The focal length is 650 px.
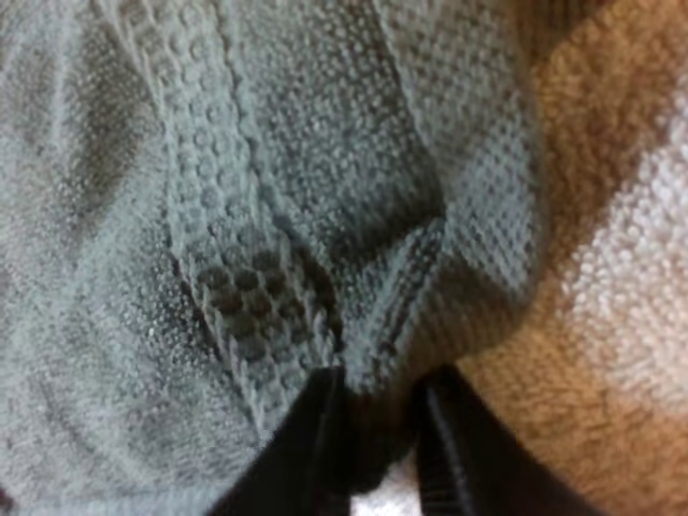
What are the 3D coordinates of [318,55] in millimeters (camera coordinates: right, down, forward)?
(-7, -42, 130)

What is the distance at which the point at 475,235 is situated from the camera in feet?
0.427

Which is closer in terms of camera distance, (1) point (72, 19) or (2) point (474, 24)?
(2) point (474, 24)

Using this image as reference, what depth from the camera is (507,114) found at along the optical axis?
0.404 ft

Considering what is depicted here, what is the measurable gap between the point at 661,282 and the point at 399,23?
64 mm

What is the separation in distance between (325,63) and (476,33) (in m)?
0.030

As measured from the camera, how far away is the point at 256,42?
13.6 cm

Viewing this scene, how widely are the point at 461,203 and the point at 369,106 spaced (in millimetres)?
26

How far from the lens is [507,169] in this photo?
0.126m

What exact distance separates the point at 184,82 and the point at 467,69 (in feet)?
0.215

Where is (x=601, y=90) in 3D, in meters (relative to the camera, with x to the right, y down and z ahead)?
(0.048, -0.034, 0.126)

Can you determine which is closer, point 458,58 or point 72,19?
point 458,58

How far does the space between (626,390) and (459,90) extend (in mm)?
60

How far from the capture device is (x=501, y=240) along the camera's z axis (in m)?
0.129

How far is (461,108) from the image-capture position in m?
0.123

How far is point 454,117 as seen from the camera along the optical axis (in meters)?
0.124

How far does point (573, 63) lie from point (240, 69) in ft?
0.221

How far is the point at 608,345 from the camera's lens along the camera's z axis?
10.6 cm

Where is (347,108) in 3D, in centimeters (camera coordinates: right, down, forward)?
(-0.1, -3.2, 13.0)

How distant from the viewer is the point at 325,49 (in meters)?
0.129
